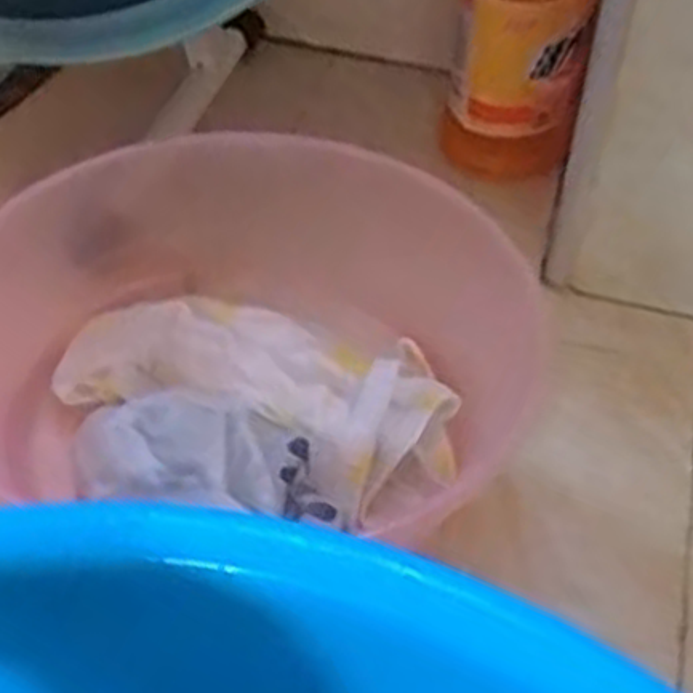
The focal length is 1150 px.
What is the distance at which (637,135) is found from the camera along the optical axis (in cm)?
65.6

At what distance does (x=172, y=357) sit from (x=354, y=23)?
400mm

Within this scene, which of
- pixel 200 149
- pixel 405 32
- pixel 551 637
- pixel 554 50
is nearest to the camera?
pixel 551 637

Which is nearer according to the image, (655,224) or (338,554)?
(338,554)

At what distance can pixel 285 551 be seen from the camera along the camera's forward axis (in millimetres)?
372

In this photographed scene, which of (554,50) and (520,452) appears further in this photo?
(554,50)

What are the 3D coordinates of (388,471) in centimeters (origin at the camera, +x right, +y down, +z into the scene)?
(2.0, 6.2, 57.5)

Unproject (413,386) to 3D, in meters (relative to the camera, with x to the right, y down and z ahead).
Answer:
(0.035, 0.021, 0.604)

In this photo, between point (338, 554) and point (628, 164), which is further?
point (628, 164)

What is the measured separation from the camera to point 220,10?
24.96 inches

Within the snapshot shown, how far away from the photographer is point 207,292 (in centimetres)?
67.5

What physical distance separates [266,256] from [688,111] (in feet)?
0.827

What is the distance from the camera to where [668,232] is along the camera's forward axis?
0.684 m

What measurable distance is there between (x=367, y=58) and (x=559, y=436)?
39.7 cm

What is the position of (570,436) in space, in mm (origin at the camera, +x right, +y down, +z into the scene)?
(123, 49, 635)

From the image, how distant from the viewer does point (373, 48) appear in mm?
897

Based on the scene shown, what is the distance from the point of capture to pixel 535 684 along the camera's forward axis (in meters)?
0.338

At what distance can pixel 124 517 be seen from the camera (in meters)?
0.374

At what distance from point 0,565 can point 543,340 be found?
329 mm

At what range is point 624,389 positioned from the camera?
664 mm

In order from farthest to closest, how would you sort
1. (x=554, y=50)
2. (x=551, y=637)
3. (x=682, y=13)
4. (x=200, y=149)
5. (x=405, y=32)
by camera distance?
(x=405, y=32) → (x=554, y=50) → (x=200, y=149) → (x=682, y=13) → (x=551, y=637)

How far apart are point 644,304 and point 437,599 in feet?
1.328

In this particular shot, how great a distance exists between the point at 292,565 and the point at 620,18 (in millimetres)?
381
